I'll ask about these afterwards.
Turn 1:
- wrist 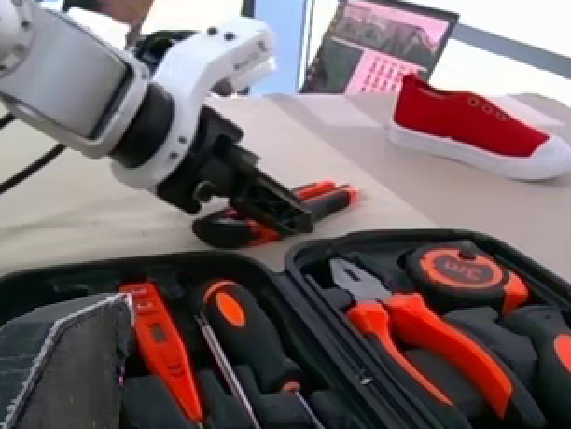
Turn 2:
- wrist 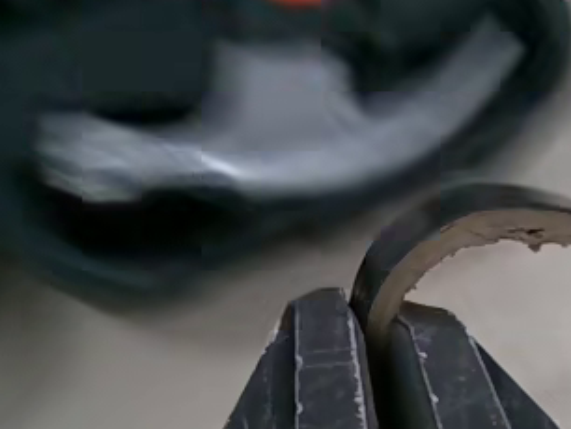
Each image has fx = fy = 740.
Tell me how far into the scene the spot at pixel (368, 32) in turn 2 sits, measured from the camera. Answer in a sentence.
The spot at pixel (368, 32) in turn 2 has a depth from the camera of 0.177 meters.
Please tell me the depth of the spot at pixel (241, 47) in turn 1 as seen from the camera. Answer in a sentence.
Along the camera's viewing axis, the spot at pixel (241, 47) in turn 1 is 0.431 meters out.
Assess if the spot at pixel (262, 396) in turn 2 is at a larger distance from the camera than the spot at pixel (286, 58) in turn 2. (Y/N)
N.
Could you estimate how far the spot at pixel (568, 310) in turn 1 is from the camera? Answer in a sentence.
Relative to the camera, the spot at pixel (568, 310) in turn 1 sits at a depth of 0.365 meters.
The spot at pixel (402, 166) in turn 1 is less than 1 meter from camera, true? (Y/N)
Y.
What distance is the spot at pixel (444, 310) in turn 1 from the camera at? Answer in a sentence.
The distance between the lens and the spot at pixel (444, 310) in turn 1 is 0.373 meters.
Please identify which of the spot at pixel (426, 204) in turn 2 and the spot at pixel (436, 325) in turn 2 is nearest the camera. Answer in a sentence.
Comparing the spot at pixel (426, 204) in turn 2 and the spot at pixel (436, 325) in turn 2, the smaller distance from the camera belongs to the spot at pixel (436, 325) in turn 2.
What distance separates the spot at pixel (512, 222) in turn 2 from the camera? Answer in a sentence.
The distance between the lens and the spot at pixel (512, 222) in turn 2 is 0.094 meters.
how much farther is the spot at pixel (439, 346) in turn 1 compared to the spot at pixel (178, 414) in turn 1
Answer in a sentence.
How much farther the spot at pixel (439, 346) in turn 1 is than the spot at pixel (178, 414) in turn 1 from the camera: 0.061 meters.
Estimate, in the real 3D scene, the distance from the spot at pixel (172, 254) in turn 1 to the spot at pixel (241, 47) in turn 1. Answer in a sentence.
Going straight from the spot at pixel (172, 254) in turn 1 to the spot at pixel (241, 47) in turn 1 covers 0.132 meters.
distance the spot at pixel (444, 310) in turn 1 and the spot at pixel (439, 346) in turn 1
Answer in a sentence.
The distance of the spot at pixel (444, 310) in turn 1 from the spot at pixel (439, 346) in turn 1 is about 0.044 meters.
